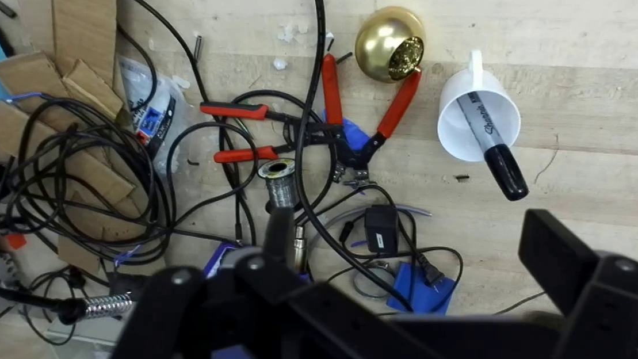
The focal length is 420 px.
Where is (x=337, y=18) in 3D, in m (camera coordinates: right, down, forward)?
(0.020, -0.170, 0.443)

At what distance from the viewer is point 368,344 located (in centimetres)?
7.9

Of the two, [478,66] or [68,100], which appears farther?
[68,100]

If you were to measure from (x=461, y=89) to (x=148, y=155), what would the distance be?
385mm

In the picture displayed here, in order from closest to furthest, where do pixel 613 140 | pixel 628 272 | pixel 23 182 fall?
pixel 628 272 < pixel 613 140 < pixel 23 182

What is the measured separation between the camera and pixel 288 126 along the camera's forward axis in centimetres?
50.3

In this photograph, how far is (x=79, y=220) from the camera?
0.62m

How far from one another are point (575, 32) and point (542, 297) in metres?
0.35

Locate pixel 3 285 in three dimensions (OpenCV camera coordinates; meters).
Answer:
(-0.557, 0.188, 0.762)

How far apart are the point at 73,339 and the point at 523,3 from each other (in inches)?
35.85

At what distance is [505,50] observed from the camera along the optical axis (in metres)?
0.42

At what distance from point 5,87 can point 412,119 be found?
482mm

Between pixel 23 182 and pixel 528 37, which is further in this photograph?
pixel 23 182

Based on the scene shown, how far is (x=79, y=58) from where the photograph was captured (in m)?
0.50

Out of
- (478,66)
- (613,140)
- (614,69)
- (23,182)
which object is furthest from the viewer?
(23,182)

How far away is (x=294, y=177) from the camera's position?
518 mm

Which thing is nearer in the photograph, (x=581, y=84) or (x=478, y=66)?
(x=478, y=66)

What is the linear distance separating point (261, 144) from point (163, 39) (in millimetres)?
166

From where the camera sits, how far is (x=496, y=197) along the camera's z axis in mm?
507

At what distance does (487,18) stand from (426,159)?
166mm

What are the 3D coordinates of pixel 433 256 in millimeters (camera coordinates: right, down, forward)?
(156, 105, 572)

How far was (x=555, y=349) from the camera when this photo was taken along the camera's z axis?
79 mm

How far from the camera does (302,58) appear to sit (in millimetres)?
473
